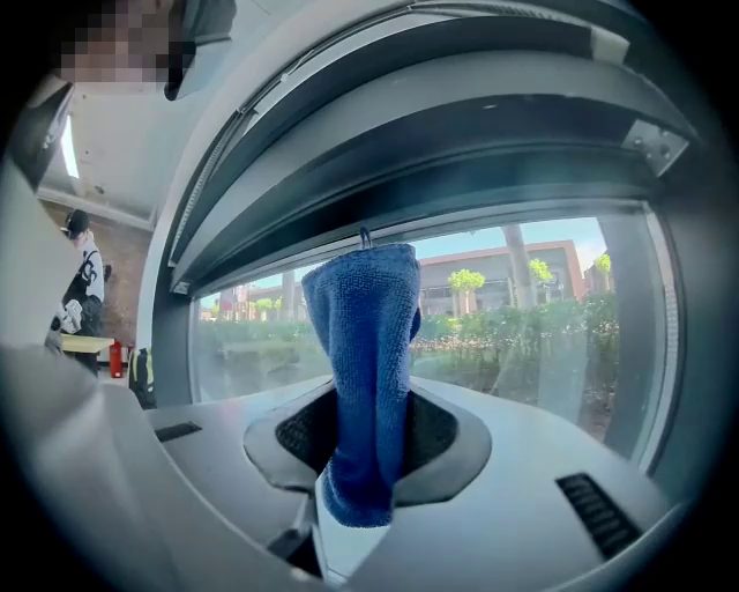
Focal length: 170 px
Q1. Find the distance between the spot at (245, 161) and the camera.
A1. Roughly 129 mm.

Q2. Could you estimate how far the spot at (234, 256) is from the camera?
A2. Roughly 169 mm.

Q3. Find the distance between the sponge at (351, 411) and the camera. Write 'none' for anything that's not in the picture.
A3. none

